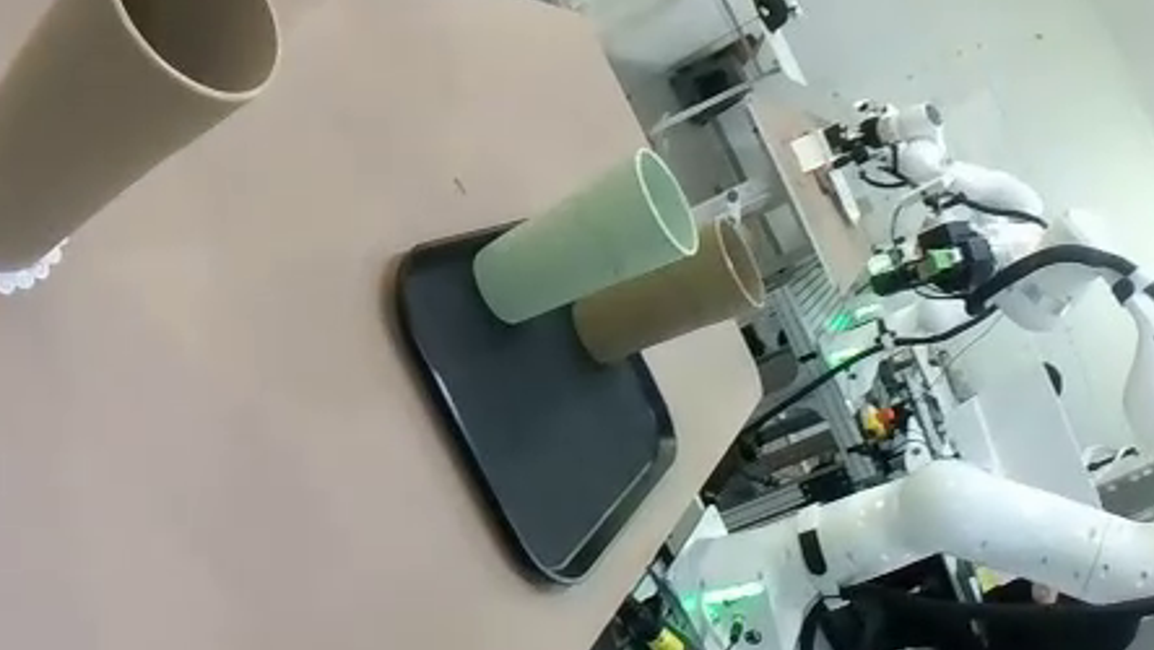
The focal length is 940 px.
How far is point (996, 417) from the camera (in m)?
2.754
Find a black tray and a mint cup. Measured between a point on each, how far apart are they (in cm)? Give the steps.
Black tray: pixel (562, 438), depth ≈ 74.0 cm
Mint cup: pixel (619, 230), depth ≈ 64.8 cm
Gap in the image plane ≈ 15.9 cm
Depth gap = 74.0 - 64.8 = 9.2 cm
Straight-line distance = sqrt(gap in the image plane^2 + depth gap^2) = sqrt(15.9^2 + 9.2^2) = 18.4 cm
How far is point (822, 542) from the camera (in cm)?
114.1
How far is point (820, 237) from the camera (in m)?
2.556
